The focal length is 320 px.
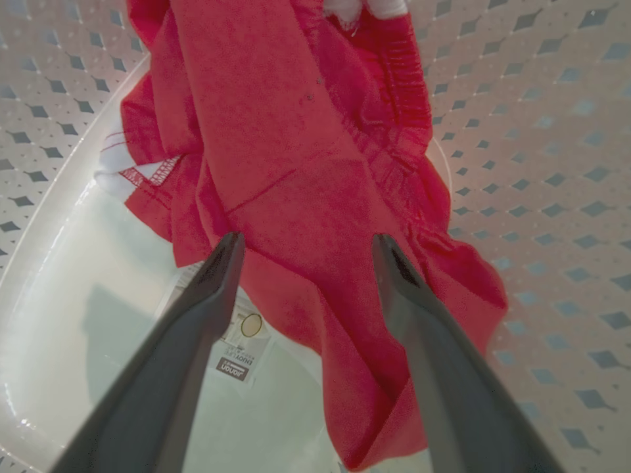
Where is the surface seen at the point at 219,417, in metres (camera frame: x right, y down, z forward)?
(-0.052, 0.098, 0.174)

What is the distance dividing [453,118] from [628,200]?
0.259ft

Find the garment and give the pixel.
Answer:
(299,132)

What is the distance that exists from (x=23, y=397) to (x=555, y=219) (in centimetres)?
25.5

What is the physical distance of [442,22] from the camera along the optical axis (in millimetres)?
122

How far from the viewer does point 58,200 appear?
13.4 centimetres

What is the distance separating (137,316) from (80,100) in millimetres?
106

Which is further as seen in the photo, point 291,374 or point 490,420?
point 291,374

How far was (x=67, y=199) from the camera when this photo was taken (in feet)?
0.452

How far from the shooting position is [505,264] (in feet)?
0.516

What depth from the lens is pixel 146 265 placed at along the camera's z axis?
164mm

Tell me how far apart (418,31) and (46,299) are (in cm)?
21.0

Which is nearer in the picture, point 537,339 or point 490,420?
point 490,420

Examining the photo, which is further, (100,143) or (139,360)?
(100,143)

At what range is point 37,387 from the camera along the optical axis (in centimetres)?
14.7

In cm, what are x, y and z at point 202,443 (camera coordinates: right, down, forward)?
(-6.1, 11.2, 17.2)

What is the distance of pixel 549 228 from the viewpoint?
0.463ft

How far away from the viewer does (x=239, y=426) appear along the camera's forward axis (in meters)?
0.176

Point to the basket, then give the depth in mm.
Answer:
[536, 132], 138 mm
